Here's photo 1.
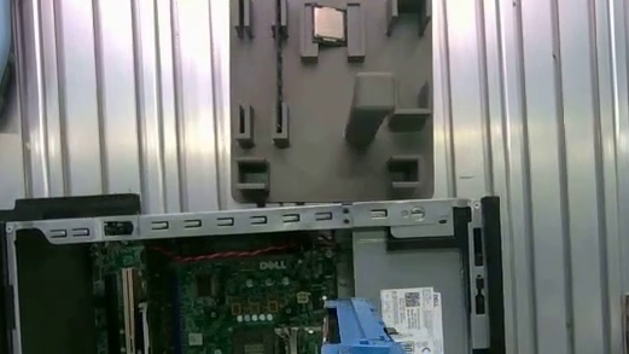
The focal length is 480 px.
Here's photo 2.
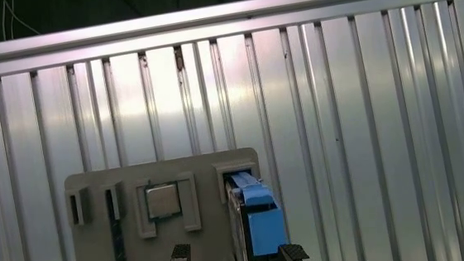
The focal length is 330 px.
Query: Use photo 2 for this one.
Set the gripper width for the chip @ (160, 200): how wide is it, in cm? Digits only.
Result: 3.2
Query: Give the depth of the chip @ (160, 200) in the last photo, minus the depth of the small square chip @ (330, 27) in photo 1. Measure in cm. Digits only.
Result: -14.1
